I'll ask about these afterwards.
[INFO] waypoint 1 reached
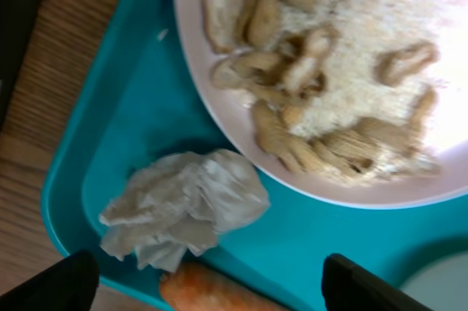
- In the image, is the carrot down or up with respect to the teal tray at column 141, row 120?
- down
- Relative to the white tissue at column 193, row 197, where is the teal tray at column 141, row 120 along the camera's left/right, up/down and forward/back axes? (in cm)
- left 2.7 cm / up 3.5 cm / forward 2.3 cm
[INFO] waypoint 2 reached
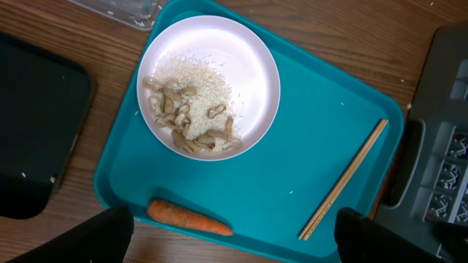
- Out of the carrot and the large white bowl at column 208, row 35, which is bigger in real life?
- the large white bowl
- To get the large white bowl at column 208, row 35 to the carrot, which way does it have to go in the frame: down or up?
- down
